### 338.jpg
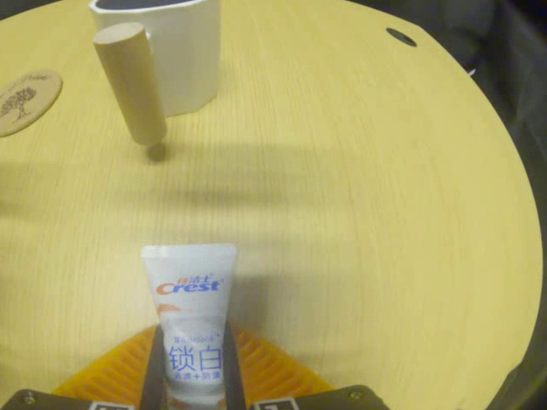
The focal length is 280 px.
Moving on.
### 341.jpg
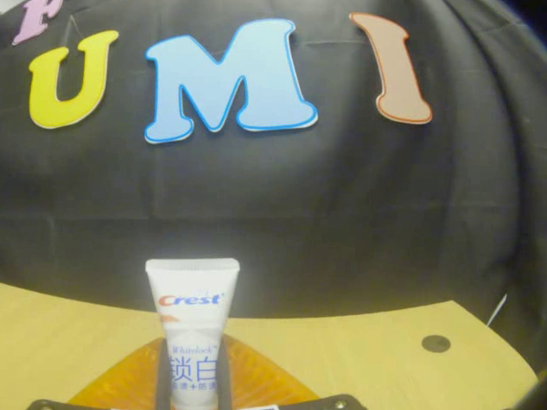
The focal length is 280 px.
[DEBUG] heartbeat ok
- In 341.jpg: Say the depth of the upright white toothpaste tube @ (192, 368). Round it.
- 11 centimetres.
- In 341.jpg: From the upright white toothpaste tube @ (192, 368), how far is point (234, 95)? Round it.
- 54 centimetres.
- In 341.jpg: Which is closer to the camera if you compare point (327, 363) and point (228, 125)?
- Point (327, 363).
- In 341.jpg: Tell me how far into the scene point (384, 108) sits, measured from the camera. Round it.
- 51 centimetres.
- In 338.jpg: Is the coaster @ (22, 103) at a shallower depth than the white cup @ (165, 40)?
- No.
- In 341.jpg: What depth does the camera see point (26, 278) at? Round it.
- 51 centimetres.
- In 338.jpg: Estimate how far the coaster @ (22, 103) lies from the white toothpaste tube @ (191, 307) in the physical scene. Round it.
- 24 centimetres.
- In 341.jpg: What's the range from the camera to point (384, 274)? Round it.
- 54 centimetres.
